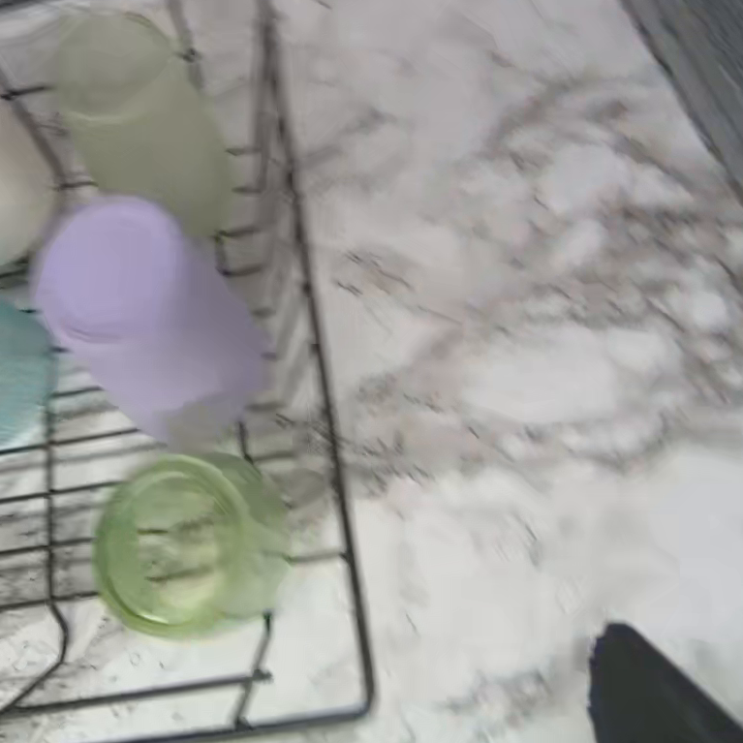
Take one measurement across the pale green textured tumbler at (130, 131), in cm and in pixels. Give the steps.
Physical size ≈ 6.4 cm
Endpoints: (81, 156), (202, 95)
Apparent size = √((202 − 81)² + (156 − 95)²) = 136 px
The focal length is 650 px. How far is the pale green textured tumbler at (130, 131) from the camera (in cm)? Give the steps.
Distance = focal length × physical size ÷ apparent size = 650 × 6.4 ÷ 136 = 30.6 cm
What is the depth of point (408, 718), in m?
0.320
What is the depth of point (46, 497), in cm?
37.6
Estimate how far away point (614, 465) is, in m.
0.344
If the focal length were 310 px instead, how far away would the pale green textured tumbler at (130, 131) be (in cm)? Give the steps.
Distance = focal length × physical size ÷ apparent size = 310 × 6.4 ÷ 136 = 14.6 cm
